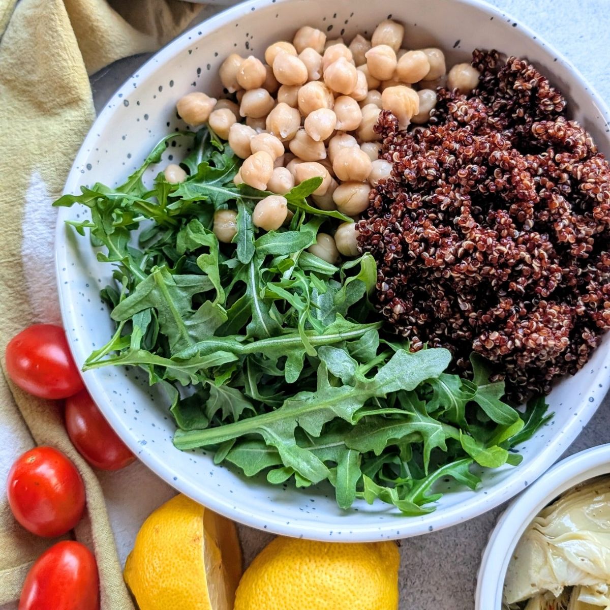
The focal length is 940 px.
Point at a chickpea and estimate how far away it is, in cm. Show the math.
Location: (195, 108)
Endpoints: (178, 113), (215, 101)
Size in the image = sqrt((215 - 178)**2 + (113 - 101)**2) = 39 px
Physical size ~ 1.3 cm
Distance = focal length * physical size / size in the image = 940 * 1.3 / 39 = 31.3 cm
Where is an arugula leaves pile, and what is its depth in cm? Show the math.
Location: (284, 343)
Endpoints: (61, 197), (475, 486)
Size in the image = sqrt((475 - 61)**2 + (486 - 197)**2) = 505 px
Physical size ~ 16.4 cm
Distance = focal length * physical size / size in the image = 940 * 16.4 / 505 = 30.5 cm
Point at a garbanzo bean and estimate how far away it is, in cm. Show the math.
Location: (400, 103)
Endpoints: (390, 86), (410, 121)
Size in the image = sqrt((410 - 390)**2 + (121 - 86)**2) = 40 px
Physical size ~ 1.3 cm
Distance = focal length * physical size / size in the image = 940 * 1.3 / 40 = 30.6 cm
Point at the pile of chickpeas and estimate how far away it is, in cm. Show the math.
Location: (319, 119)
Endpoints: (170, 180), (443, 54)
Size in the image = sqrt((443 - 170)**2 + (180 - 54)**2) = 301 px
Physical size ~ 10.2 cm
Distance = focal length * physical size / size in the image = 940 * 10.2 / 301 = 31.9 cm
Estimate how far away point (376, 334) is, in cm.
30.7
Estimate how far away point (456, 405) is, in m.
0.30
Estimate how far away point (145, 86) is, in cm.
31.5
